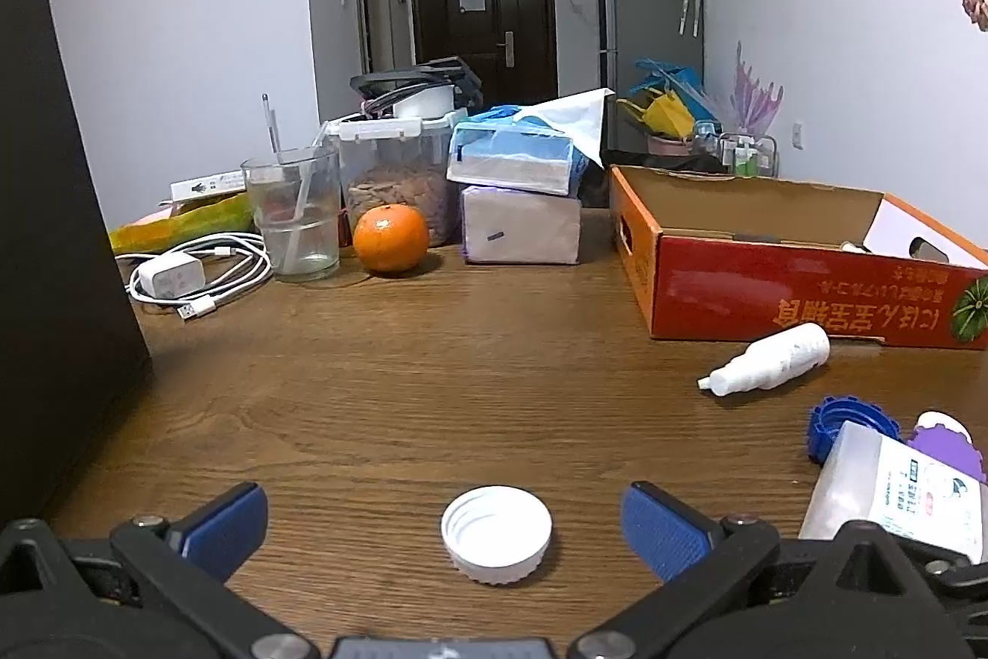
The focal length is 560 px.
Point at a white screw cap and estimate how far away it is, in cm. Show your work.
Position in the image: (498, 543)
Edges: (440, 535), (551, 535)
Size in the image = 551 − 440 = 111 px
Physical size ≈ 4.2 cm
Depth = focal length × physical size ÷ size in the image = 560 × 4.2 ÷ 111 = 21.2 cm
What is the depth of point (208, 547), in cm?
10.6
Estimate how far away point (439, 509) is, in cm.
23.8
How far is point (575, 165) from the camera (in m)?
0.43
